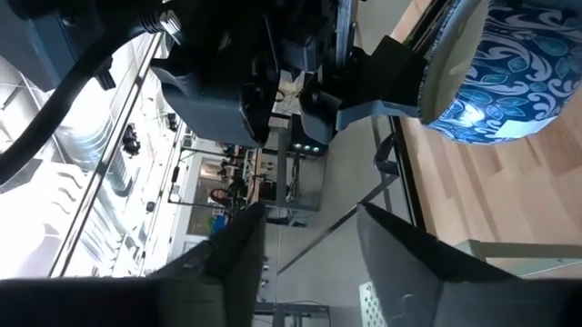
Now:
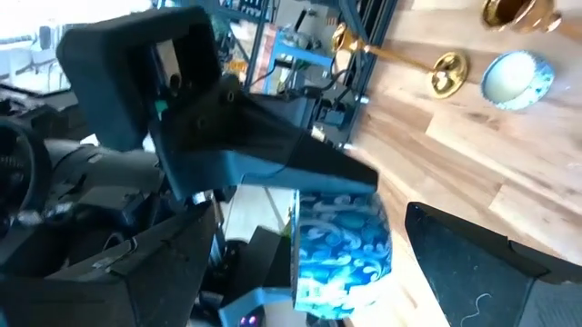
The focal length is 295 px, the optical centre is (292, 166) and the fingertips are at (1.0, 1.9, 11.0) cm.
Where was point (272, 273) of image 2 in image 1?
[392, 89]
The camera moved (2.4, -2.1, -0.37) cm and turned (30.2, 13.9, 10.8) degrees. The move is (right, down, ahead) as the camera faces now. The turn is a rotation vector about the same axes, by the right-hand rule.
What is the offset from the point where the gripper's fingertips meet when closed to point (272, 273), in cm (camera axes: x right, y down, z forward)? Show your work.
Match in image 1: (392, 89)
Lens distortion: small
Without the rotation = (392, 89) rotated by (-30.2, -13.9, -10.8) degrees = (315, 238)
Shift in x = 315 − 272 = 43 px
Pixels from centre = 315 − 292 = 23 px
Depth = (focal length × move right − pixels from centre × move ahead) / shift = (295 × 2.4 − 23 × (-0.37)) / 43 = (708 − (-8.51)) / 43 = 716.51 / 43 = 16.7 cm
Right of the camera = (x − centre x) × depth / focal length = (272 − 292) × 16.7 / 295 = -1.1 cm
Down from the camera = (y − centre y) × depth / focal length = (273 − 166) × 16.7 / 295 = 6.1 cm
From the fingertips = (right, down, depth) − fingertips = (-1.1, 6.1, 16.7) − (1.0, 1.9, 11.0) = (-2.1, 4.2, 5.7) cm
Between the fingers? no
